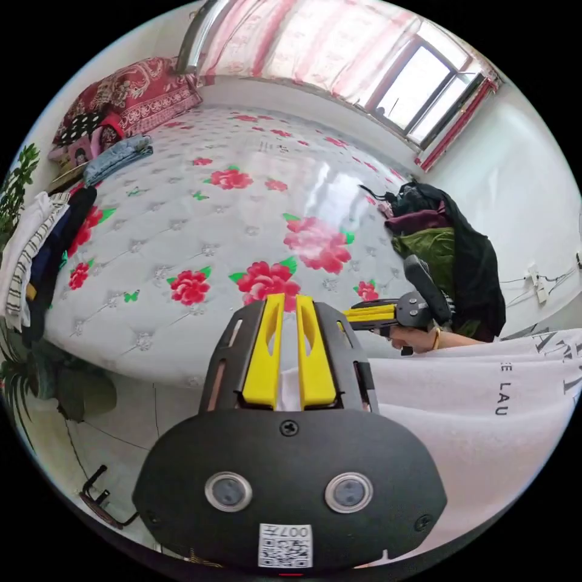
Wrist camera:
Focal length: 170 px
Q1. Let me know the depth of the wide mattress seen at column 200, row 205. Report lengths in mm. Tell me briefly.
A1. Depth: 419 mm.

Q2. Check whether the distance from the camera to the spot at pixel column 258, row 254 is below 1000 mm.
A2. Yes

Q3. Tell me by how much the spot at pixel column 329, row 254 is farther from the camera than the spot at pixel column 248, row 241. Report lengths in mm. Tell me briefly.
A3. It's 69 mm farther away.

Q4. Tell me the distance between the spot at pixel column 328, row 391 and the wide mattress seen at column 200, row 205. Report lengths in mm. Tell me briefly.
A4. It's about 545 mm.

Q5. Camera distance of the spot at pixel column 424, row 176? Report lengths in mm. Tell me briefly.
A5. Depth: 1598 mm.

Q6. Checking: how far is the spot at pixel column 328, row 391 from my camera right now? Report lengths in mm. Tell me briefly.
A6. 62 mm from the camera.

Q7. The spot at pixel column 223, row 235 nearer to the lens than the spot at pixel column 371, row 256?
A7. Yes

Q8. Q: distance between the spot at pixel column 258, row 254 and the spot at pixel column 223, row 235? Report lengths in mm. Tell me briefly.
A8. roughly 107 mm

